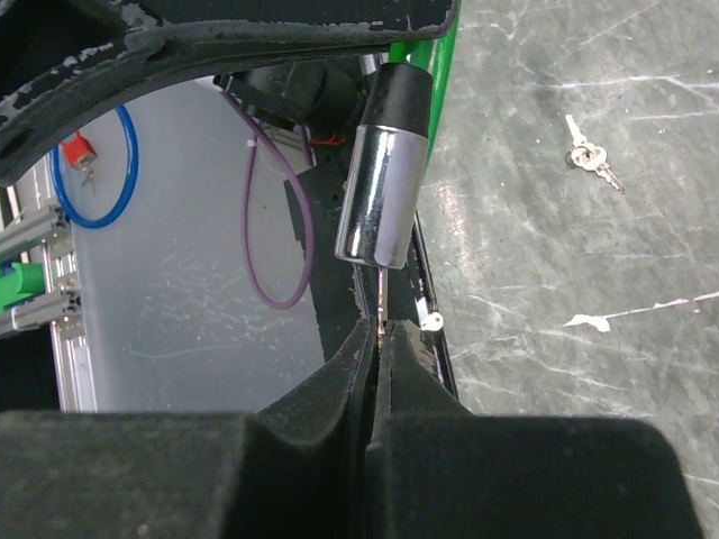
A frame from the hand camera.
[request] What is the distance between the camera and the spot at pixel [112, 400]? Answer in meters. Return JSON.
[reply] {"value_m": 0.661}
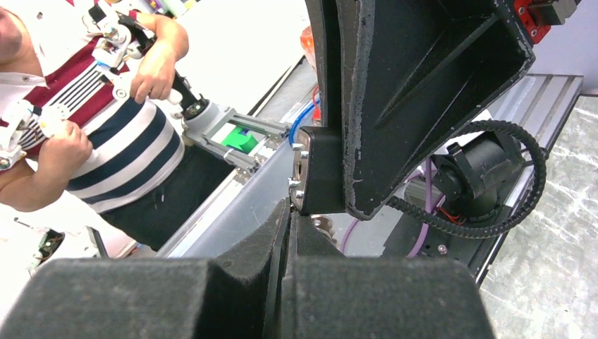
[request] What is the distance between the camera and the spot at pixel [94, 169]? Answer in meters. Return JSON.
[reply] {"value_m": 0.841}
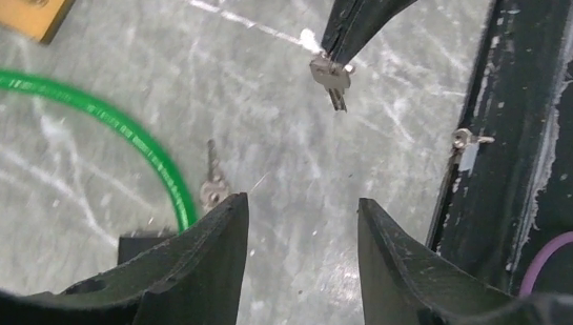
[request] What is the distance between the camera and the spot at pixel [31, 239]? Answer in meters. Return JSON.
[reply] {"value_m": 0.290}
